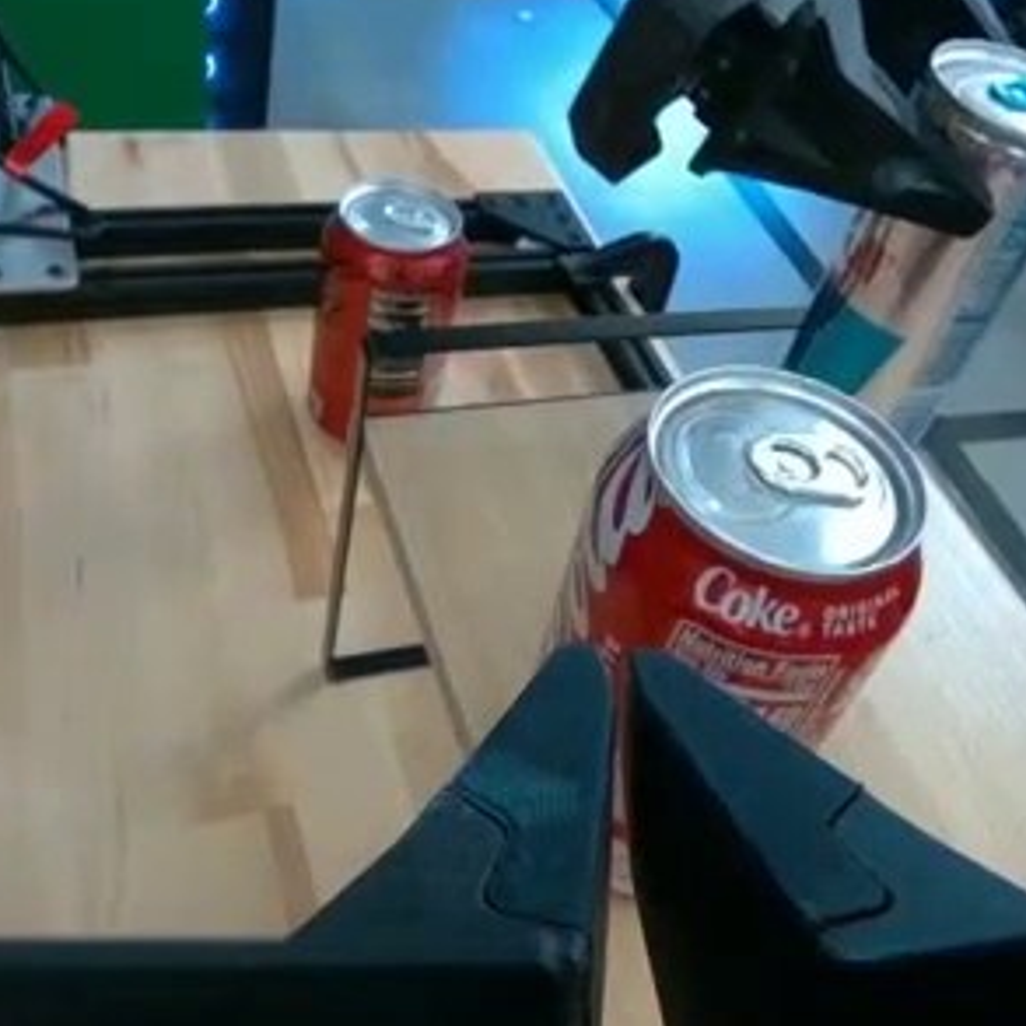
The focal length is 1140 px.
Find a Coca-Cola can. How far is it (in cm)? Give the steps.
Location: (751, 555)
Edges: (598, 495), (914, 600)
Apparent size = √((914 − 598)² + (600 − 495)²) = 333 px
Actual size ≈ 6.1 cm
Distance from the camera = focal length × actual size / apparent size = 1140 × 6.1 / 333 = 20.9 cm
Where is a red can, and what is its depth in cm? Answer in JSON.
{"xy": [400, 225], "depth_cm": 50.2}
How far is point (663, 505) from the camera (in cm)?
20.3
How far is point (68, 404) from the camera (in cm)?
56.2
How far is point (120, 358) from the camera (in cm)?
59.1
